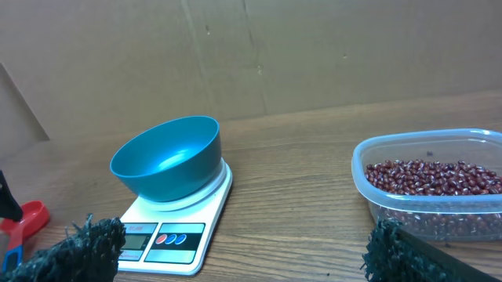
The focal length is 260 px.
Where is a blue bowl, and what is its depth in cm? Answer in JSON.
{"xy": [175, 142], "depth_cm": 46.6}
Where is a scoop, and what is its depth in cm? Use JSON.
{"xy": [21, 229], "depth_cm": 41.4}
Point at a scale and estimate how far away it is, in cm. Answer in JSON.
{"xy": [169, 226], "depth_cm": 34.3}
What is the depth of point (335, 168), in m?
0.405
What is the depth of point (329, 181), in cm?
38.0
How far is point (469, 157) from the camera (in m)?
0.291
